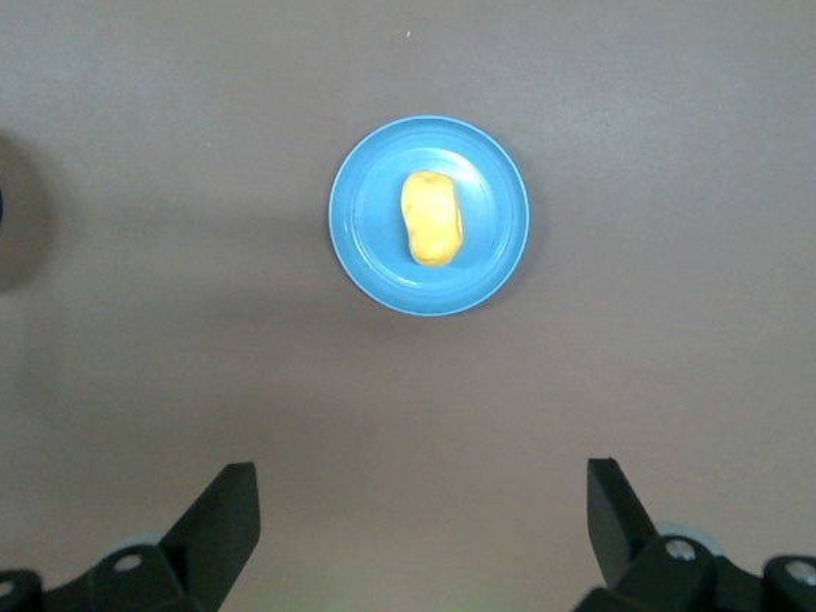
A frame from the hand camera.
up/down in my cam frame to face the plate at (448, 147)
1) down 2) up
2)

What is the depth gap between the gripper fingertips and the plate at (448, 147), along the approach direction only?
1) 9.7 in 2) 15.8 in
2)

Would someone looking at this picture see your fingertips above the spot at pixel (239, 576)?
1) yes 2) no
1)

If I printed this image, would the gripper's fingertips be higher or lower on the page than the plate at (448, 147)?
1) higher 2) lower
2)

